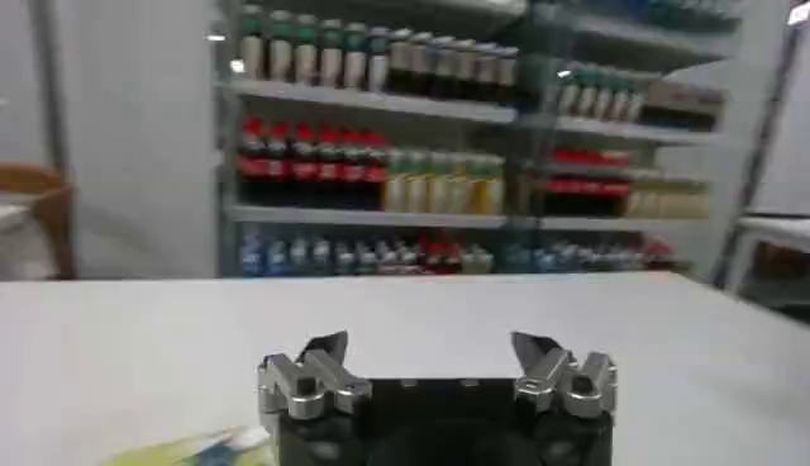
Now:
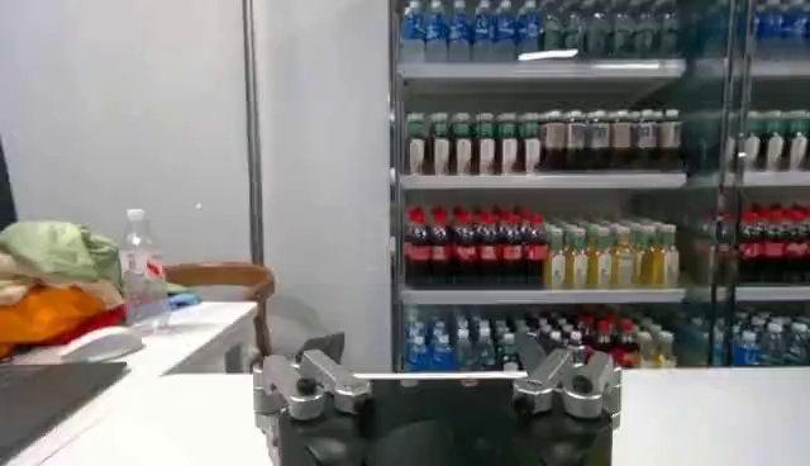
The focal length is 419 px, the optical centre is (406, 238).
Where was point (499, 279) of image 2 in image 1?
[337, 199]
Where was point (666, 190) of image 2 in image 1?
[496, 125]
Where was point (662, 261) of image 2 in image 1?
[490, 191]
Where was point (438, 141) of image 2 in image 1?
[278, 43]
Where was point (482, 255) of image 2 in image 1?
[322, 173]
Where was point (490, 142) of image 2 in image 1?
[336, 53]
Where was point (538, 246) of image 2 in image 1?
[378, 168]
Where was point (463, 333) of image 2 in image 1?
[300, 252]
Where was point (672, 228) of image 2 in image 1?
[501, 161]
